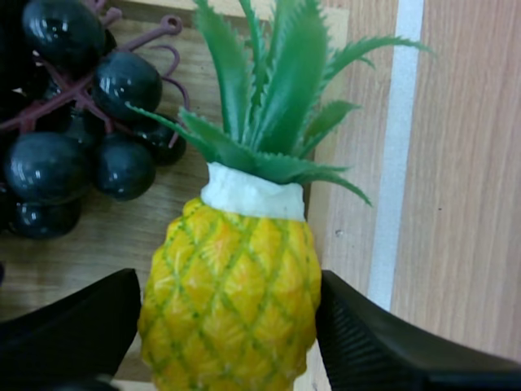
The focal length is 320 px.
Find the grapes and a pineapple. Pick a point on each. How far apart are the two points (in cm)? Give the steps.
Grapes: pixel (124, 82), depth ≈ 9.5 cm
Pineapple: pixel (231, 301), depth ≈ 8.0 cm
Difference in the image plane ≈ 7.0 cm
Depth difference = 9.5 − 8.0 = 1.5 cm
Straight-line distance = √(difference in the image plane² + depth difference²) = √(7.0² + 1.5²) = 7.2 cm
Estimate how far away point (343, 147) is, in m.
0.14
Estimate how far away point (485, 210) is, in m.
0.15
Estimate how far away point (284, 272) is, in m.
0.08
